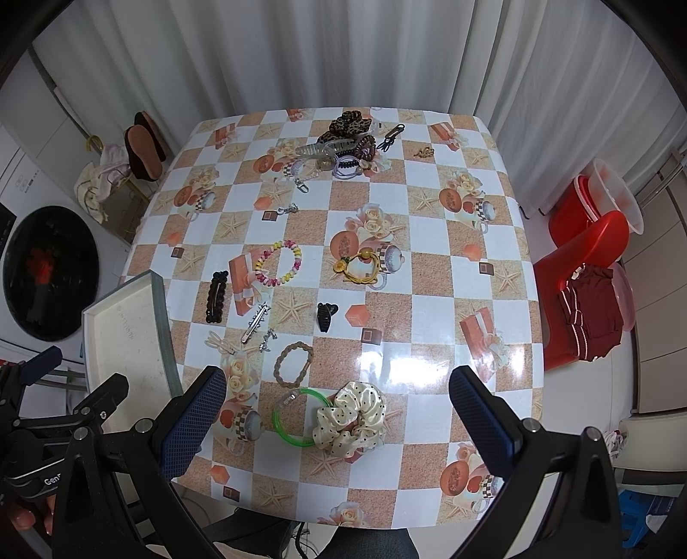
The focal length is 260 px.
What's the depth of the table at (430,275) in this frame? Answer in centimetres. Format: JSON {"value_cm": 35.7}
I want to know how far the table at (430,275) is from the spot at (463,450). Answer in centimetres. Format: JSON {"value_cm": 24.8}
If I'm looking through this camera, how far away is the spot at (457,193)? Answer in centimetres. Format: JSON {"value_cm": 40.3}
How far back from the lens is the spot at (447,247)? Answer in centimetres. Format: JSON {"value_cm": 37.0}
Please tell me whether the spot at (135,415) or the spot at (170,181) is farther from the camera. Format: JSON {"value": "spot at (170,181)"}
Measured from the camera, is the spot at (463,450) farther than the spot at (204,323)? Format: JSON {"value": false}
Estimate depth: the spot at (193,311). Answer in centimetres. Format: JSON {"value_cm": 36.0}
